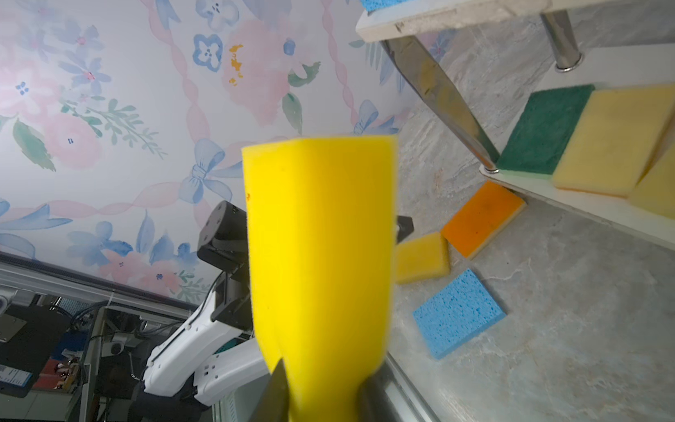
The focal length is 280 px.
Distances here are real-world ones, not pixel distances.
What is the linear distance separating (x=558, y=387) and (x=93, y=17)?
0.824 metres

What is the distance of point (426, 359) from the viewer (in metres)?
0.451

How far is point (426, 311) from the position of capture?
466mm

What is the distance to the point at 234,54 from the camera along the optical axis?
21.55 inches

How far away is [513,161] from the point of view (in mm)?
389

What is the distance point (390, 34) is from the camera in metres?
0.242

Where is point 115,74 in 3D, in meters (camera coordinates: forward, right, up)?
(0.470, -0.395, 0.228)

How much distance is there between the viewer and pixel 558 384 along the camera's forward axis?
332 mm

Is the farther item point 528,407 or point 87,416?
point 87,416

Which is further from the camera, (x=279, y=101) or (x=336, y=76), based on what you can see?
(x=336, y=76)

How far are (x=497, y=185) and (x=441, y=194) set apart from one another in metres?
0.113

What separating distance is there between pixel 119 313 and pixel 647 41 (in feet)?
3.605

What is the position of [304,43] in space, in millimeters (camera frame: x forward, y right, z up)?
(607, -75, 345)

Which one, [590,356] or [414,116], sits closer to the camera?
[590,356]

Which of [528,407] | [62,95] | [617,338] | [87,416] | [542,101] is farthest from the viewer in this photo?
[87,416]

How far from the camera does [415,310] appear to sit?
18.88 inches

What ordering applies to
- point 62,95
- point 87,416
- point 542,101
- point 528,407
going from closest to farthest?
point 528,407 < point 542,101 < point 62,95 < point 87,416

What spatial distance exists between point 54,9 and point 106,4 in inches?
2.86

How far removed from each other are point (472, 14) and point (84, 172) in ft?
2.165

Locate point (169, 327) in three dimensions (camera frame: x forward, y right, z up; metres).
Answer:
(0.672, -0.428, -0.278)

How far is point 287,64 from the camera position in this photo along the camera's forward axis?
603 millimetres

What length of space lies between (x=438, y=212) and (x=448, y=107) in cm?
24.1

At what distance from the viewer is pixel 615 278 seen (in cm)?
33.6
